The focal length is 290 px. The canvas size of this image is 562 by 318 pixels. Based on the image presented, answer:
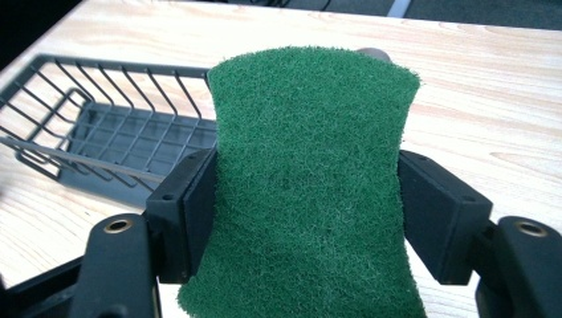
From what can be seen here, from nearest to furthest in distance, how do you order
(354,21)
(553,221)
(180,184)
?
(180,184)
(553,221)
(354,21)

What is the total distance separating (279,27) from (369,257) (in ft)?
1.23

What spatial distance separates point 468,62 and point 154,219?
1.138 ft

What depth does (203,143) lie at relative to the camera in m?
0.26

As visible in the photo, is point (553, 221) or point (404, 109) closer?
point (404, 109)

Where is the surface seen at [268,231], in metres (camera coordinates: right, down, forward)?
(-0.003, 0.020, 0.080)

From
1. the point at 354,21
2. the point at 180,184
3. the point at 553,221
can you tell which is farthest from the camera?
the point at 354,21

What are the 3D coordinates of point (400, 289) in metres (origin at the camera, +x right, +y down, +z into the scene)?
(0.032, 0.035, 0.076)

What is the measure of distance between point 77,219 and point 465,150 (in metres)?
0.38

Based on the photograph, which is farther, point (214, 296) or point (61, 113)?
point (61, 113)

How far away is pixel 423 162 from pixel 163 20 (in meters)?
0.48

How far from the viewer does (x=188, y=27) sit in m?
0.43

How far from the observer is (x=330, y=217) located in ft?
0.26

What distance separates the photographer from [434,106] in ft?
0.92

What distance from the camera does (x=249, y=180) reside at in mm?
83

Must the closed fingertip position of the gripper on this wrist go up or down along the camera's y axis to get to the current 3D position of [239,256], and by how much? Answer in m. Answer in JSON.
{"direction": "down", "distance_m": 0.021}

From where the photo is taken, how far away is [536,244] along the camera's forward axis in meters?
0.06

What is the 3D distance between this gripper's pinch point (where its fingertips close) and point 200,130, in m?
0.17

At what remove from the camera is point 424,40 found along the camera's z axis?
330 mm

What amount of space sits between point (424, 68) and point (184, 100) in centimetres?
27.7

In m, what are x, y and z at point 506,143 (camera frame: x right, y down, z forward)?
(0.197, -0.013, 0.248)

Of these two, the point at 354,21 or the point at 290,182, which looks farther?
the point at 354,21

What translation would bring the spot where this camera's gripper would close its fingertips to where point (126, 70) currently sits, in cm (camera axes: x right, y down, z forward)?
(-14.0, -8.1, 13.2)

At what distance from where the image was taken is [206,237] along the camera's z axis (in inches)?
3.26

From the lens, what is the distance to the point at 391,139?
0.08 m

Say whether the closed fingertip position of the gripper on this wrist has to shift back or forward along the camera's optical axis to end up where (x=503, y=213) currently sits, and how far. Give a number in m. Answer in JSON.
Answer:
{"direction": "forward", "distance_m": 0.107}

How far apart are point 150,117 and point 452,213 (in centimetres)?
27.6
